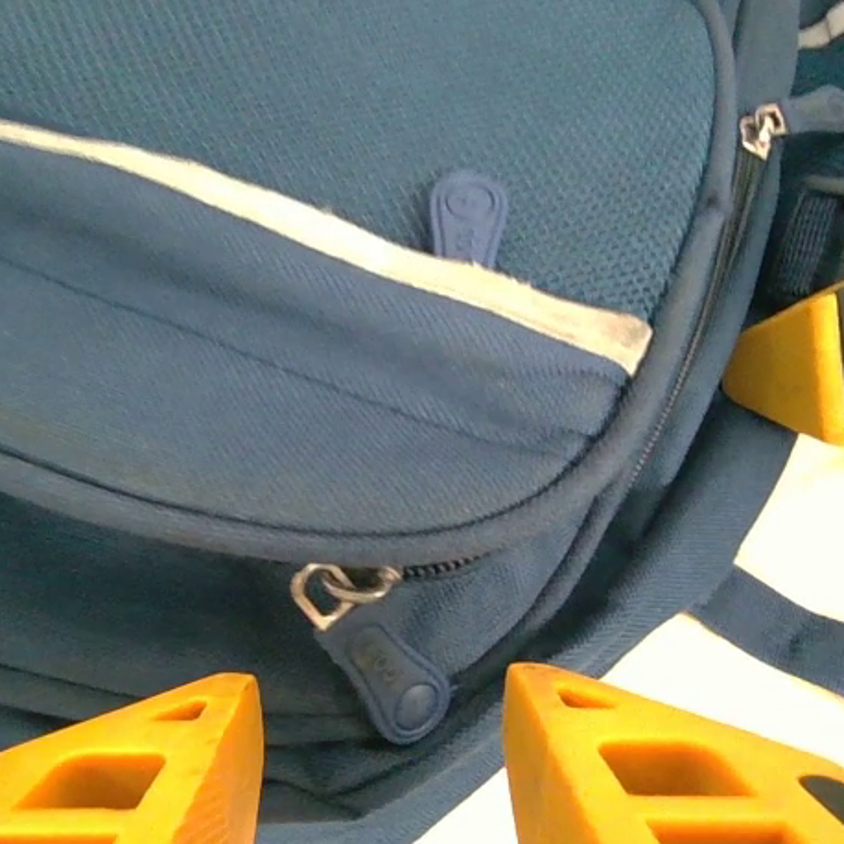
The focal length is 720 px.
As shown by the wrist cam, the gripper reaches the backpack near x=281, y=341 in aim by moving up.
For the fingertips to be even with the backpack, the arm must advance 3 cm.
